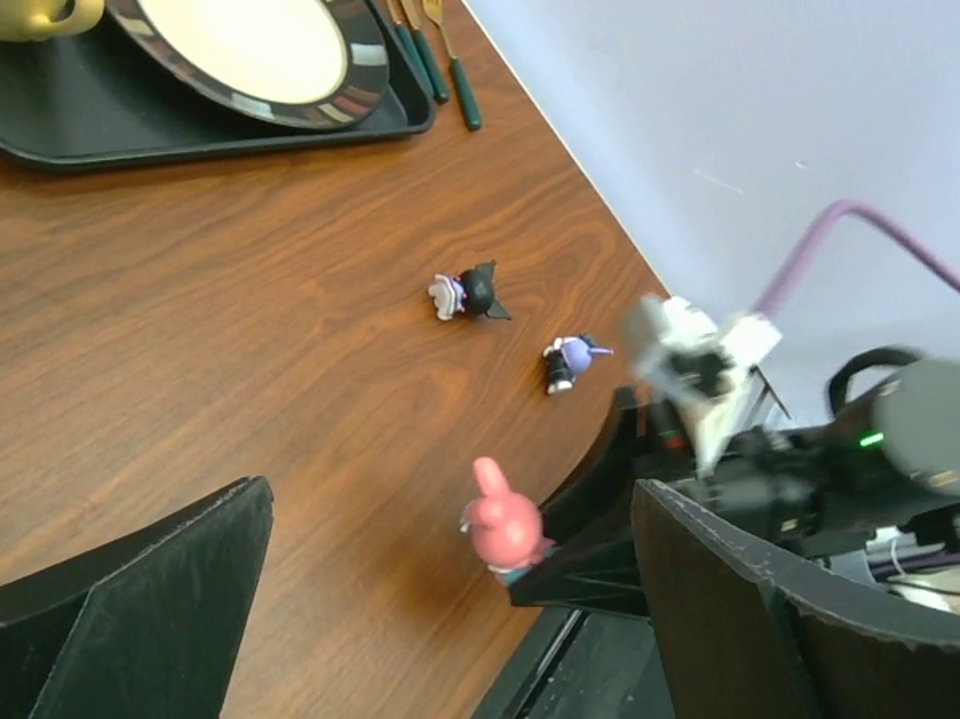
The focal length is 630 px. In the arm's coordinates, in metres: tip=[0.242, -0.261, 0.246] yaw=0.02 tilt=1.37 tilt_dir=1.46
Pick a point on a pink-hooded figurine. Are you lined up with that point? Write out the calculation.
Pink-hooded figurine: at (500, 521)
Going straight down, the gripper lands at: (207, 612)
Gap right in the image ≈ 0.115 m
Gap up in the image ≈ 0.044 m
Image right, in the arm's axes = (cos(yaw), sin(yaw)) = (cos(0.02), sin(0.02)) = (1.000, 0.020)
Image up, in the arm's axes = (-sin(yaw), cos(yaw)) = (-0.020, 1.000)
Move = gap right × image right + gap up × image up = 0.115 × (1.000, 0.020) + 0.044 × (-0.020, 1.000) = (0.114, 0.046) m
New position = tip + move = (0.242, -0.261) + (0.114, 0.046) = (0.356, -0.215) m
Distance to move = √(0.114² + 0.046²) = 0.123 m
Lined up (within 0.02 m)? 0.123 ≥ 0.02, so no
